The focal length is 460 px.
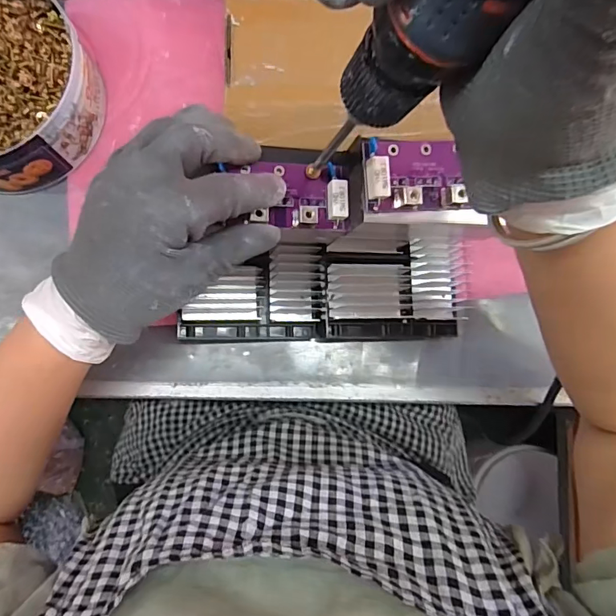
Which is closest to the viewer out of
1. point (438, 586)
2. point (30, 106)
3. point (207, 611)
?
point (207, 611)

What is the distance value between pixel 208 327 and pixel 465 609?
0.723 feet

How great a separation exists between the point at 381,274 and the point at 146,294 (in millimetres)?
183

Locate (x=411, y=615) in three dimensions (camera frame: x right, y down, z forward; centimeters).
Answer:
(4.2, 12.8, 19.7)

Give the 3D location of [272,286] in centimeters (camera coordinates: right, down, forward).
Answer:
(-2.8, -1.6, 34.0)

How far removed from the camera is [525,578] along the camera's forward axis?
0.748ft

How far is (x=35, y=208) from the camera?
0.351 metres

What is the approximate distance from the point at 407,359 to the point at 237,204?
0.661ft

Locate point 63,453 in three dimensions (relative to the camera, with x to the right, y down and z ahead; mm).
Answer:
(-546, 323, 963)

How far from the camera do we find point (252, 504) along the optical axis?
24.3 cm

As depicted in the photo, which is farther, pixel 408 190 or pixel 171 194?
pixel 408 190

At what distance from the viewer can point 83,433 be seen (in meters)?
1.058

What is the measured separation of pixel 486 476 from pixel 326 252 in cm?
79.9

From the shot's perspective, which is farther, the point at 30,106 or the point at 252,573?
the point at 30,106

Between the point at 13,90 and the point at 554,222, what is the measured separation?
0.370 metres

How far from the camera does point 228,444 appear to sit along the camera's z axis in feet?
1.152

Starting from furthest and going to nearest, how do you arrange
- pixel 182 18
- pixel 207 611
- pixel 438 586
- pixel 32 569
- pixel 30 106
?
pixel 182 18
pixel 30 106
pixel 32 569
pixel 438 586
pixel 207 611

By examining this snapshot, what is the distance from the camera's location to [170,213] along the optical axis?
0.696 ft

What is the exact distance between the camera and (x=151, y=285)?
227mm

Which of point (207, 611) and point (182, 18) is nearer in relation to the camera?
point (207, 611)

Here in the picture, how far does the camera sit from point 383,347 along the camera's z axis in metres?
0.370

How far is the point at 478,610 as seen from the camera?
203mm

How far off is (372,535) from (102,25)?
420mm
